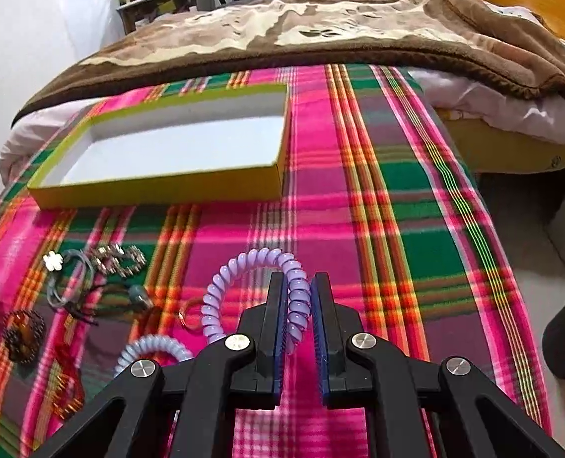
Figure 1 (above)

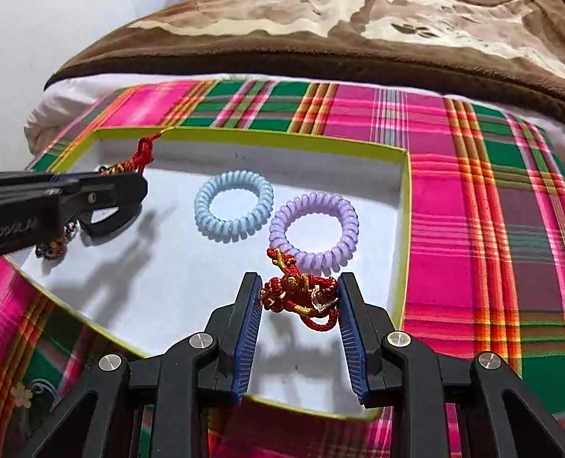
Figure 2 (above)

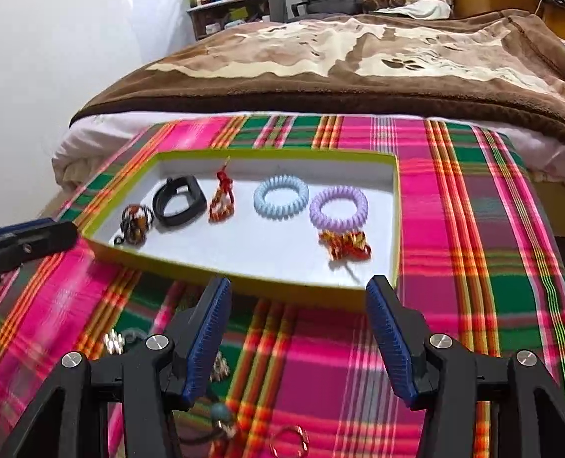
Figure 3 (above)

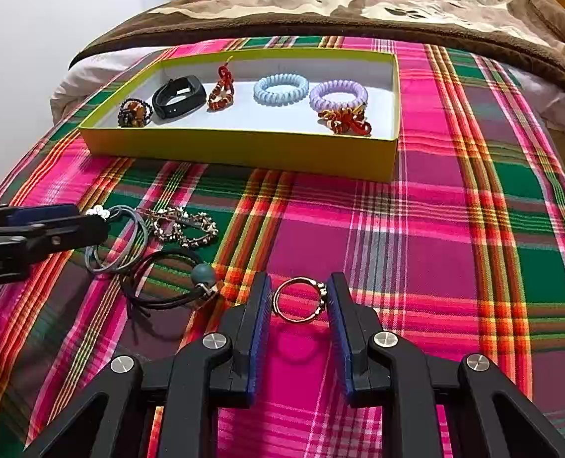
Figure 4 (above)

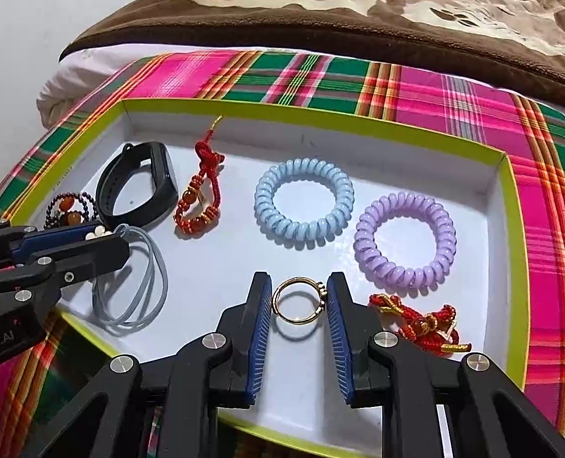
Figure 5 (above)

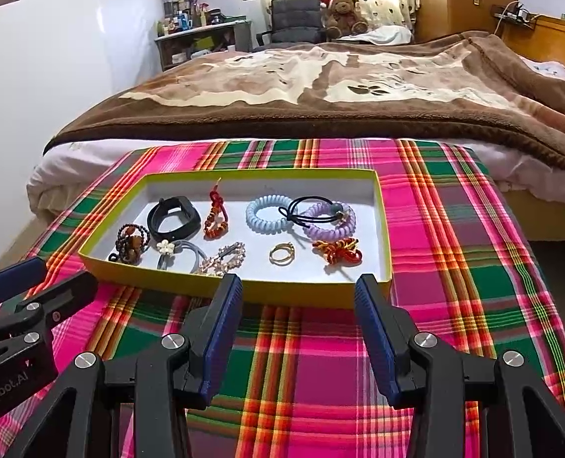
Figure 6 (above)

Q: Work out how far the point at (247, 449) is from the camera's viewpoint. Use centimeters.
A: 14.6 centimeters
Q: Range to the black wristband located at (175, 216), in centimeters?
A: 32.7 centimeters
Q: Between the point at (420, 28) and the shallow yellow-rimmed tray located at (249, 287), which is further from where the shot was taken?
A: the point at (420, 28)
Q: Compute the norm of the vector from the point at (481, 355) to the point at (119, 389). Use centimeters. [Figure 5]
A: 9.1 centimeters
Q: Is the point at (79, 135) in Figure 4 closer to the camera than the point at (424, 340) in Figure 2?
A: no
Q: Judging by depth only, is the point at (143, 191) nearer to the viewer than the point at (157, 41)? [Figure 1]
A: yes
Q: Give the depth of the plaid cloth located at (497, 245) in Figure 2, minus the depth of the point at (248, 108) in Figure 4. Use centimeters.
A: -10.1 centimeters
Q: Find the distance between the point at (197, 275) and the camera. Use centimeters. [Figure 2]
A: 16.9 centimeters
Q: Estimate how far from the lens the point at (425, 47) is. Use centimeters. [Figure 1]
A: 46.1 centimeters
